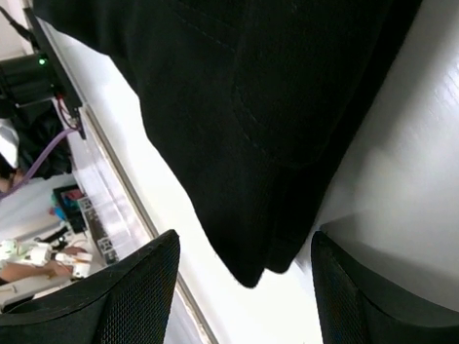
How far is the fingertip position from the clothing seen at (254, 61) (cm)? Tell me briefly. Around 7.9 centimetres to the clothing seen at (254, 61).
